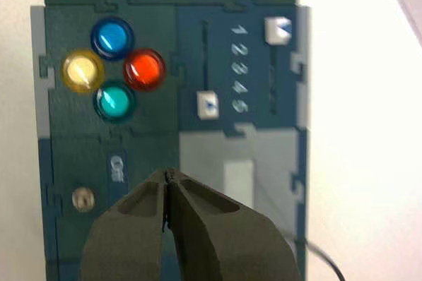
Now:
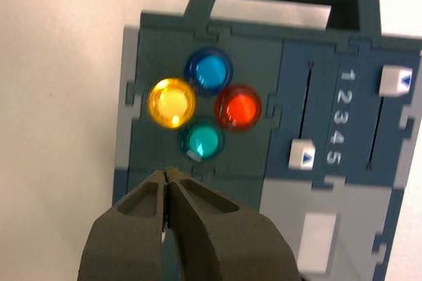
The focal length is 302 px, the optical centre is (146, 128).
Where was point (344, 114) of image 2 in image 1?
[241, 65]
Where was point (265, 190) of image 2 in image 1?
[182, 144]
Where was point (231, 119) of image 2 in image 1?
[139, 80]
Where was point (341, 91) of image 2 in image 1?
[233, 44]
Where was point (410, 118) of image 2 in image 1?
[300, 63]
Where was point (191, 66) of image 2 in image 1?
[96, 35]
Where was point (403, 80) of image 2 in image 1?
[284, 29]
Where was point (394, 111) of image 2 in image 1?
[284, 58]
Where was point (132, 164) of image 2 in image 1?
[53, 133]
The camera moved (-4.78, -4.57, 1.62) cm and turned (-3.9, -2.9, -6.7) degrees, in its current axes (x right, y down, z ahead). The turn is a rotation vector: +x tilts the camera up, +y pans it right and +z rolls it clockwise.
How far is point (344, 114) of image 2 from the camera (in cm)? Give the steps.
Same point in image 1: (241, 65)
Lens distortion: small
Without the rotation = (241, 65) rotated by (3.9, 2.9, 6.7) degrees = (268, 55)
Disparity in x = 268 - 344 = -76 px
Pixels from centre = 268 - 146 = 122 px
Depth = (focal length · move right - pixels from centre · move ahead) / disparity = (302 · (-4.78) - 122 · 1.62) / (-76) = (-1443.56 - 197.64) / (-76) = -1641.2 / (-76) = 21.6 cm
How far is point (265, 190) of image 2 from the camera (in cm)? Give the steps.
Same point in image 1: (182, 144)
Lens distortion: small
Without the rotation = (182, 144) rotated by (3.9, 2.9, 6.7) degrees = (197, 129)
Disparity in x = 197 - 265 = -68 px
Pixels from centre = 197 - 146 = 51 px
Depth = (focal length · move right - pixels from centre · move ahead) / disparity = (302 · (-4.78) - 51 · 1.62) / (-68) = (-1443.56 - 82.62) / (-68) = -1526.18 / (-68) = 22.4 cm
